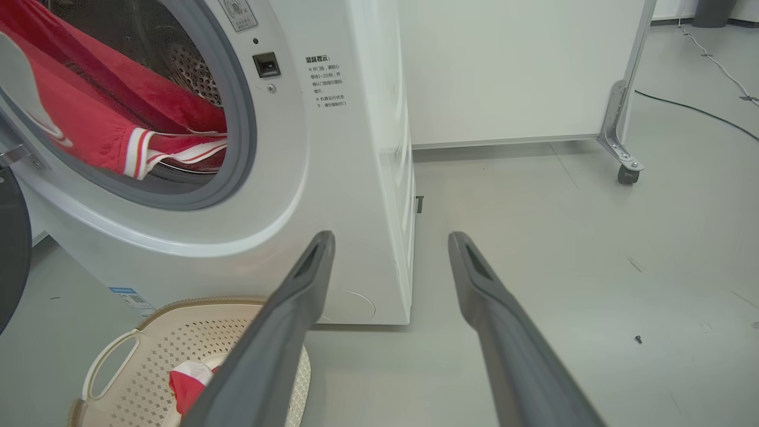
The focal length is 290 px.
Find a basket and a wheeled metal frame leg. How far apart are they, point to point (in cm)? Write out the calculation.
Basket: pixel (191, 331), depth ≈ 48.9 cm
Wheeled metal frame leg: pixel (631, 168), depth ≈ 71.6 cm
Difference in the image plane ≈ 100.1 cm
Depth difference = 71.6 − 48.9 = 22.7 cm
Distance = √(difference in the image plane² + depth difference²) = √(100.1² + 22.7²) = 102.6 cm
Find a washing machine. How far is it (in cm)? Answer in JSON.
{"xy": [185, 229], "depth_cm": 41.8}
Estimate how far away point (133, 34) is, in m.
0.52
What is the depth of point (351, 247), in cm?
38.2
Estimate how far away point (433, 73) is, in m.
0.76
